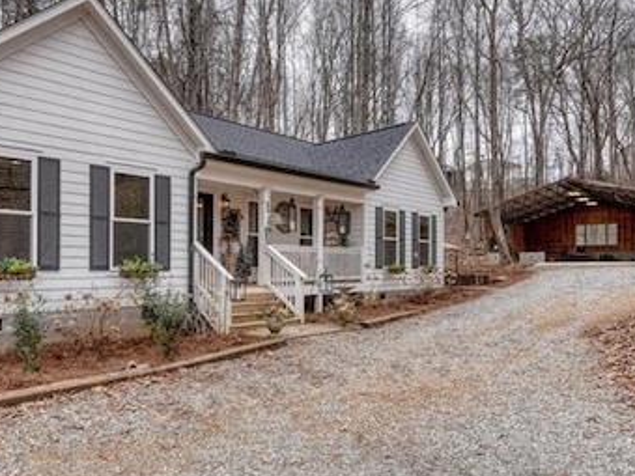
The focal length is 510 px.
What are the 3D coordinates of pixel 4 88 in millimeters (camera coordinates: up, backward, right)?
(1992, -6400, -4171)

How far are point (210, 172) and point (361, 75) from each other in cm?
1416

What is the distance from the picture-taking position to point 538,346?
811cm

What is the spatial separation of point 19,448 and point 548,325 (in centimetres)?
854

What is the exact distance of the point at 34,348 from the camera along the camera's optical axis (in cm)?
566

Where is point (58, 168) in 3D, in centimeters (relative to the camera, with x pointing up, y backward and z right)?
(97, -683, -365)

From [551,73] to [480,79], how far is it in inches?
141

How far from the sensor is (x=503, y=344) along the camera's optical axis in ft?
27.2

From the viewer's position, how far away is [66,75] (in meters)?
7.10

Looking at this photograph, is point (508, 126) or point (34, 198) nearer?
point (34, 198)

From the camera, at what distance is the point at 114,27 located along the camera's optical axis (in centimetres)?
743

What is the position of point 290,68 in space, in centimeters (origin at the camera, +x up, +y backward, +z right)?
(855, -2659, -155)

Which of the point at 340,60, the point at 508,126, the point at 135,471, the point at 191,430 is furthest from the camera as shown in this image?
the point at 508,126

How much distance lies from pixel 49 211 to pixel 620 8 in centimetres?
2891

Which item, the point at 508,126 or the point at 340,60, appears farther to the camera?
the point at 508,126

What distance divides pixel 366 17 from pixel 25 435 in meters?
20.6

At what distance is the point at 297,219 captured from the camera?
1292 cm

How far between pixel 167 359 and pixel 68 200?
2678 mm

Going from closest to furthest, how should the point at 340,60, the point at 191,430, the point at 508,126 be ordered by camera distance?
1. the point at 191,430
2. the point at 340,60
3. the point at 508,126

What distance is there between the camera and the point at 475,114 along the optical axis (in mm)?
28807

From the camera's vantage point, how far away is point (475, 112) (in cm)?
2873

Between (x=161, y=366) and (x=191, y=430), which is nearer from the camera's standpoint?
(x=191, y=430)

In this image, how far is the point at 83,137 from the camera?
7183 mm
